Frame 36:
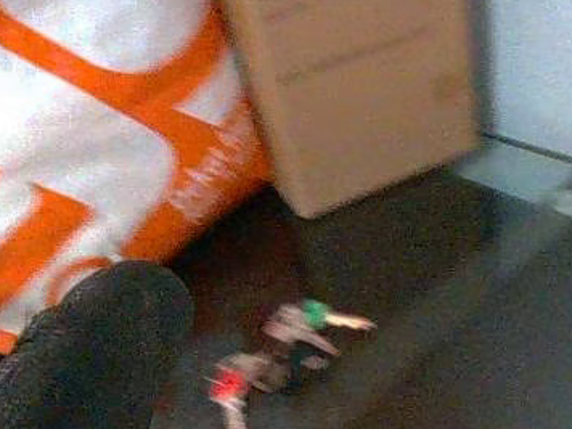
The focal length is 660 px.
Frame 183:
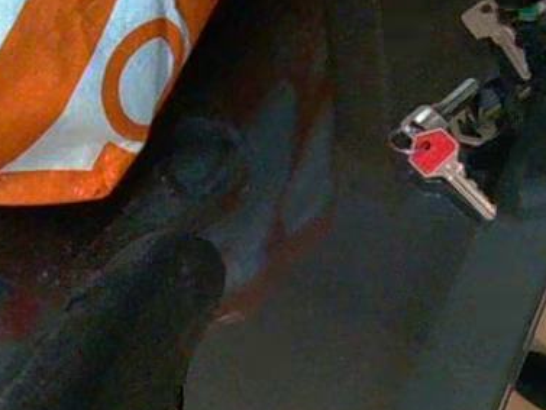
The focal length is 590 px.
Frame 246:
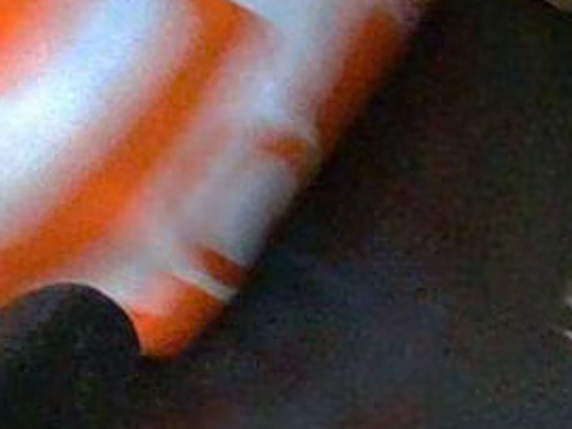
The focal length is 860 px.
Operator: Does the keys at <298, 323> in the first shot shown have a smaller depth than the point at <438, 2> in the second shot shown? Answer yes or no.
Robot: No
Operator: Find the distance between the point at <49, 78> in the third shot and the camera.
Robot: Approx. 22.0 cm
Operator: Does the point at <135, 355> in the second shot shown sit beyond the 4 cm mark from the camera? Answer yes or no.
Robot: Yes
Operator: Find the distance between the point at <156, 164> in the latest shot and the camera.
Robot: Approx. 25.8 cm
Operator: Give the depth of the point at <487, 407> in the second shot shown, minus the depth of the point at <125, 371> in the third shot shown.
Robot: 13.4 cm
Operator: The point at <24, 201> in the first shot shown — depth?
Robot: Approx. 44.1 cm
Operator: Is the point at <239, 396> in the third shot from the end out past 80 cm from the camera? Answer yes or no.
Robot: No
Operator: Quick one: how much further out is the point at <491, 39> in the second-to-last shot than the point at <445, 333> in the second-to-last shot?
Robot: Approx. 4.8 cm
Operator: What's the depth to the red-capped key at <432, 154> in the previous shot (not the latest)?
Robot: Approx. 27.2 cm
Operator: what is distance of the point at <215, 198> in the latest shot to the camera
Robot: Approx. 28.5 cm
